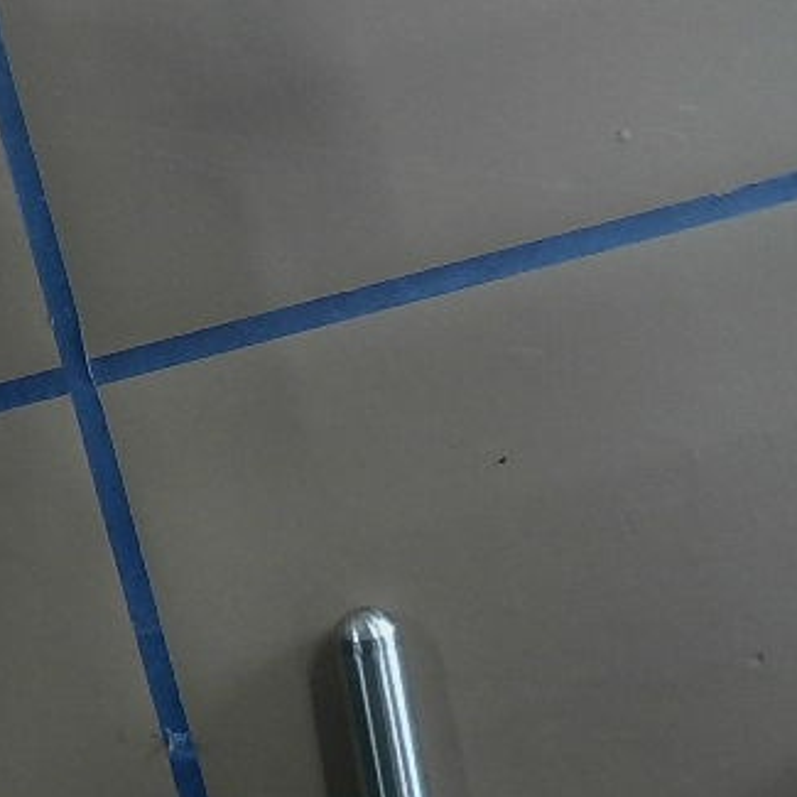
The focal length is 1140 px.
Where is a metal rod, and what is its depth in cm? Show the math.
Position in the image: (371, 651)
Endpoints: (363, 781), (421, 770)
Apparent size = √((421 − 363)² + (781 − 770)²) = 59 px
Actual size ≈ 2.0 cm
Depth = focal length × actual size ÷ apparent size = 1140 × 2.0 ÷ 59 = 38.6 cm
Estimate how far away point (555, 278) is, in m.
0.400
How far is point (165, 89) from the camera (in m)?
0.398
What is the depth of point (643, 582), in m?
0.402
